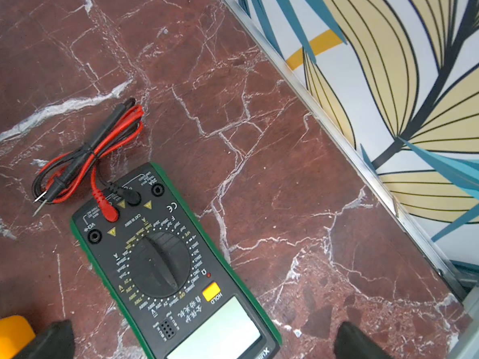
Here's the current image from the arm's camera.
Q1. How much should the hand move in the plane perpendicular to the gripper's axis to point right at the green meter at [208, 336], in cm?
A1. 0.5cm right and 9.6cm down, then it's aligned.

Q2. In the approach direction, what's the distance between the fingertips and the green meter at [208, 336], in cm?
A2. 6.8cm along the approach axis.

